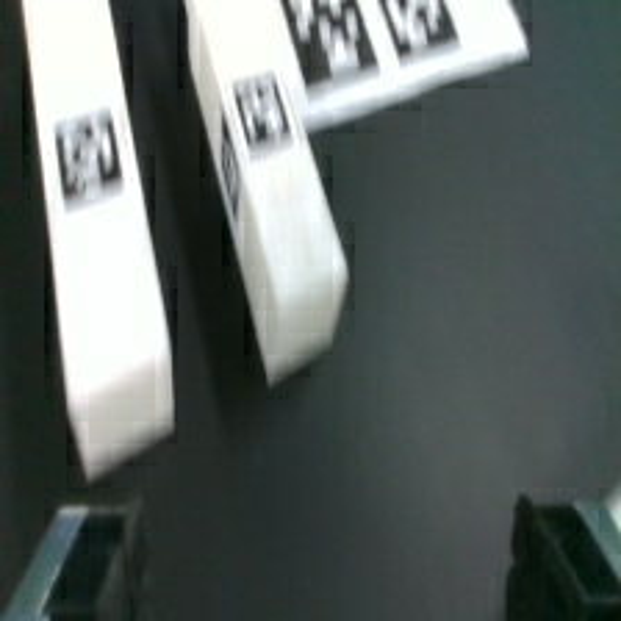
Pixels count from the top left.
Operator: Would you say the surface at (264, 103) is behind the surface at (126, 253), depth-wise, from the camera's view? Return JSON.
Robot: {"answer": true}
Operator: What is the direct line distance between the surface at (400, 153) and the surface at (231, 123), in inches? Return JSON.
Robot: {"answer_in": 3.9}
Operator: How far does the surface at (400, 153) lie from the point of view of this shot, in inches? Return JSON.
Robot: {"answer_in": 9.3}
